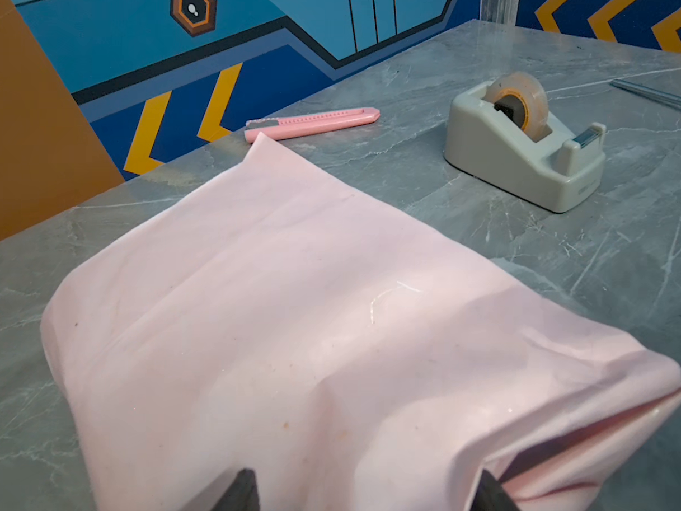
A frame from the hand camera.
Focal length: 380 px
Pixel (x=511, y=309) or pixel (x=93, y=196): which one is farther away from the camera?

I think pixel (x=93, y=196).

The paper located at (x=306, y=308) or pixel (x=38, y=22): which one is nearer the camera?

The paper located at (x=306, y=308) is the nearer one.

Quick check: how far is pixel (x=211, y=92) from the paper located at (x=306, y=308)?

0.372 meters

what depth is pixel (x=629, y=435) at

It's about 0.098 meters away.

What's the spatial distance between pixel (x=93, y=196) and pixel (x=651, y=272)?

My estimate is 0.486 meters.

i need the depth for pixel (x=342, y=165)

Estimated at 0.358 meters.

